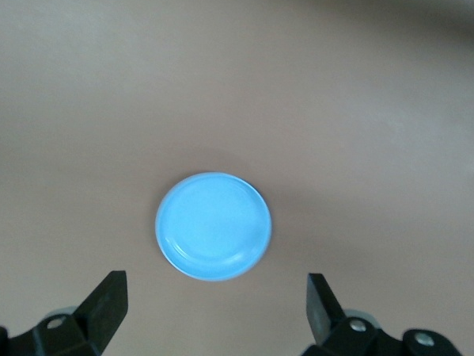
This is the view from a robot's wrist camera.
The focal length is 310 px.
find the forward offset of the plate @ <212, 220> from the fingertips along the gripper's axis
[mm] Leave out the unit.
380
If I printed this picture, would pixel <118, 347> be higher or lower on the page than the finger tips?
lower
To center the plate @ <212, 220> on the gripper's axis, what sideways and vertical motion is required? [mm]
left: 35; down: 81
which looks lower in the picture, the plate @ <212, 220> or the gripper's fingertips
the gripper's fingertips
